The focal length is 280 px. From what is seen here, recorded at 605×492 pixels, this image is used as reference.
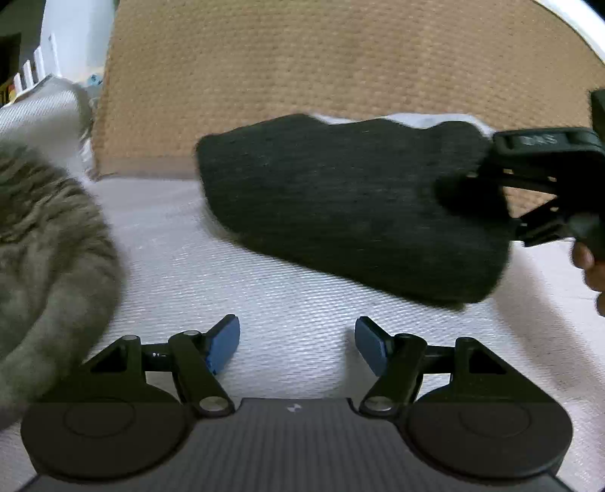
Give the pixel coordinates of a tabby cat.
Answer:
[49, 246]

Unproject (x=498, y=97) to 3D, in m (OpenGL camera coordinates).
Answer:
(0.323, 0.246, -0.308)

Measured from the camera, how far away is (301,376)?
0.155 metres

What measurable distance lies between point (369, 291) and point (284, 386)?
0.108 metres

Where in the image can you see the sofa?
(303, 303)

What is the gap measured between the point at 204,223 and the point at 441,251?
235 mm

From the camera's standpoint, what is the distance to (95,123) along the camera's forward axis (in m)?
0.346

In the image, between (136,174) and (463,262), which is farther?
(136,174)

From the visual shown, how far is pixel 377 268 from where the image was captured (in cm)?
20.0

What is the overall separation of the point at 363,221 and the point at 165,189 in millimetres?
293

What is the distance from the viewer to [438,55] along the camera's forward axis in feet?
0.968

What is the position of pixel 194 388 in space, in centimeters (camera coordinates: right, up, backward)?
(-2.7, -3.7, -6.4)

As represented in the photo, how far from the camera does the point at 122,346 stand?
0.264 feet

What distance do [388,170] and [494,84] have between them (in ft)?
1.122

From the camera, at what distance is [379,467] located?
0.131 feet

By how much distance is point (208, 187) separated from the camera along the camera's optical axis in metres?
0.209

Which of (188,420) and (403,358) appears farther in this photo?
(403,358)

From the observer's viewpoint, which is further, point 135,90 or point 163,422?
point 135,90

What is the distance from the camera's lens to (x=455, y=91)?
1.036ft
